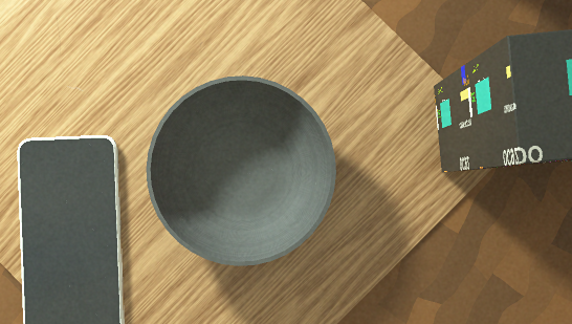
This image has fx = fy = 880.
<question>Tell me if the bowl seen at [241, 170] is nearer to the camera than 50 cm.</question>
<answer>No</answer>
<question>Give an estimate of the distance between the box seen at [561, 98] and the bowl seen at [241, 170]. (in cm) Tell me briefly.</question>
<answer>Looks like 26.7 cm.</answer>
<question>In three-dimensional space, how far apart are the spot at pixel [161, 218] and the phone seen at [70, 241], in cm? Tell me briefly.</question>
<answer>roughly 8.0 cm</answer>
